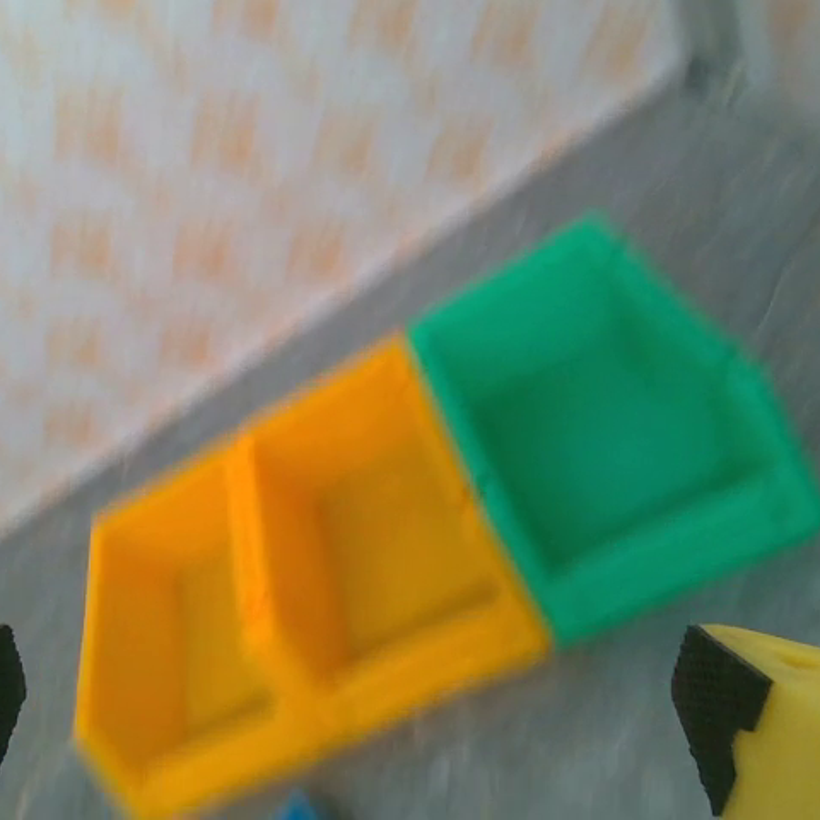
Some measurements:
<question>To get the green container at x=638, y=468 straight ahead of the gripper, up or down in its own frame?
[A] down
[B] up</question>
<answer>[A] down</answer>
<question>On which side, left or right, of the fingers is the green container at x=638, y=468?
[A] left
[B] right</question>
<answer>[B] right</answer>
